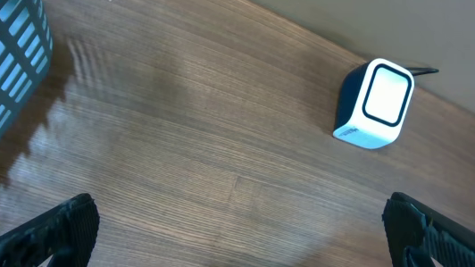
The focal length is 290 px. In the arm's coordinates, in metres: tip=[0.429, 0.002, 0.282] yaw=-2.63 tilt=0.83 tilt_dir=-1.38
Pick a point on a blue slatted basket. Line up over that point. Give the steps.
Blue slatted basket: at (4, 43)
Spot straight below the gripper: (165, 203)
Offset right in the picture ≈ -0.148 m
Offset up in the picture ≈ 0.121 m
Picture right, in the arm's axes = (cos(yaw), sin(yaw)) = (cos(-2.63), sin(-2.63)) = (-0.872, -0.490)
Picture up, in the arm's axes = (-sin(yaw), cos(yaw)) = (0.490, -0.872)
Move = offset right × picture right + offset up × picture up = -0.148 × (-0.872, -0.490) + 0.121 × (0.490, -0.872) = (0.188, -0.033) m
Goal = tip + move = (0.429, 0.002) + (0.188, -0.033) = (0.617, -0.031) m
Distance to move = √(0.188² + (-0.033)²) = 0.191 m
Lined up to begin with (within 0.02 m)? 0.191 ≥ 0.02, so no
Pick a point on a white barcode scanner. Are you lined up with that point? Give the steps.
White barcode scanner: at (376, 94)
Spot straight below the gripper: (165, 203)
Offset right in the picture ≈ 0.282 m
Offset up in the picture ≈ 0.155 m
Picture right, in the arm's axes = (cos(yaw), sin(yaw)) = (cos(-2.63), sin(-2.63)) = (-0.872, -0.490)
Picture up, in the arm's axes = (-sin(yaw), cos(yaw)) = (0.490, -0.872)
Move = offset right × picture right + offset up × picture up = 0.282 × (-0.872, -0.490) + 0.155 × (0.490, -0.872) = (-0.170, -0.273) m
Goal = tip + move = (0.429, 0.002) + (-0.170, -0.273) = (0.259, -0.271) m
Distance to move = √((-0.170)² + (-0.273)²) = 0.322 m
Lined up (within 0.02 m)? 0.322 ≥ 0.02, so no
